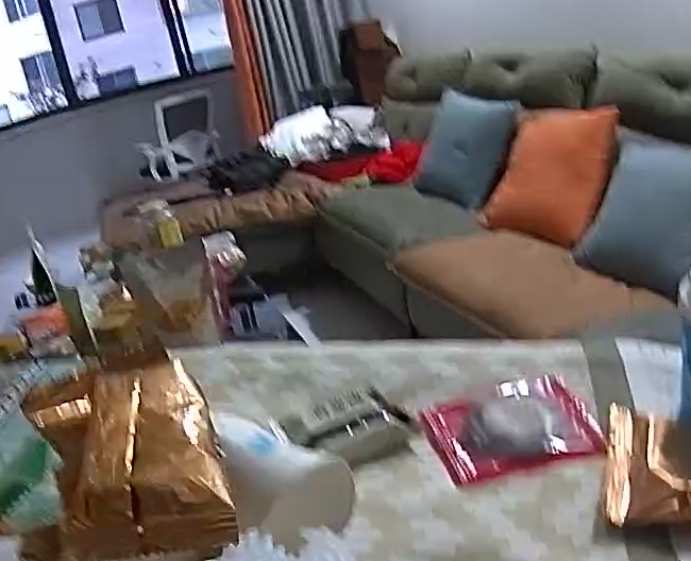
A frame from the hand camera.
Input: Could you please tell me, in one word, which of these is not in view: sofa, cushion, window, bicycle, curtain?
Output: Bicycle
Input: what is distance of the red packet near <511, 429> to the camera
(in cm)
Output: 30 cm
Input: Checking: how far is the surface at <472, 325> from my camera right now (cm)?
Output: 140 cm
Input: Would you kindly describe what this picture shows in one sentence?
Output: A cluttered living room is shown, with wrapped packets and a paper cup lying on a table in front of a corner sofa with cushions and a pile of clothes or fabric on it.
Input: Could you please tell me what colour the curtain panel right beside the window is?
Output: Orange
